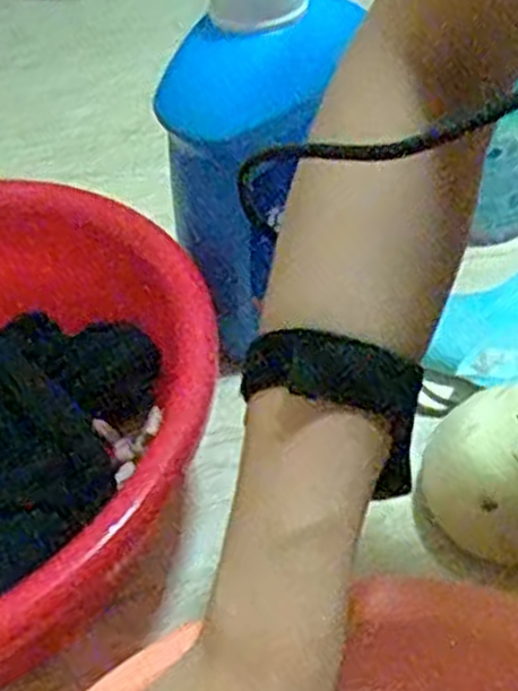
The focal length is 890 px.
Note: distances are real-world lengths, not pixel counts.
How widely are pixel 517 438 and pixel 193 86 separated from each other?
0.285 m

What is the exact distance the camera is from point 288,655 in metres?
0.305

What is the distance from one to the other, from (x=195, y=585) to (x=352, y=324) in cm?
26.6

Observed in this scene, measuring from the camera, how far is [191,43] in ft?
1.776

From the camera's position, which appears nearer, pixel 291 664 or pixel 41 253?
pixel 291 664

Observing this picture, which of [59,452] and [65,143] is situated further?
[65,143]

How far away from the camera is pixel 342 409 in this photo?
0.311 metres

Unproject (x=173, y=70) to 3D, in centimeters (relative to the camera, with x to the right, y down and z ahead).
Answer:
(-5.3, -16.9, 54.6)

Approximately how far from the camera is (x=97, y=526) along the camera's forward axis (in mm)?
431

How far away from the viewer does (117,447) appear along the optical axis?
0.587 metres

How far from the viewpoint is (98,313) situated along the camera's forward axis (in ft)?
1.943

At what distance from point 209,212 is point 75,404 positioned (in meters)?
0.147

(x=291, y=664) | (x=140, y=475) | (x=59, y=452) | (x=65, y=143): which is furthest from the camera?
(x=65, y=143)

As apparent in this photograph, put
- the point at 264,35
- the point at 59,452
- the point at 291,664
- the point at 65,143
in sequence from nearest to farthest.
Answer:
1. the point at 291,664
2. the point at 264,35
3. the point at 59,452
4. the point at 65,143

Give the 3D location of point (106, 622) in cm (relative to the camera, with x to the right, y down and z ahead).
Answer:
(-8.6, 15.8, 53.0)

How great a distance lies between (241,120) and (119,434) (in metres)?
0.213

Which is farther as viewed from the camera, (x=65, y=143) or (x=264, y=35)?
(x=65, y=143)

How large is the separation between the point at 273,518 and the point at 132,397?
281 millimetres

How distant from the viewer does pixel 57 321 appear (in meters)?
0.589

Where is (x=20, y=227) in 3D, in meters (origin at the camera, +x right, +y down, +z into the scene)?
(-0.155, -0.077, 0.591)

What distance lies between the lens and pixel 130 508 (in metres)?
0.434

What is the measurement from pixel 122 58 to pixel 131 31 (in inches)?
1.69

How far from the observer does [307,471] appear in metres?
0.308
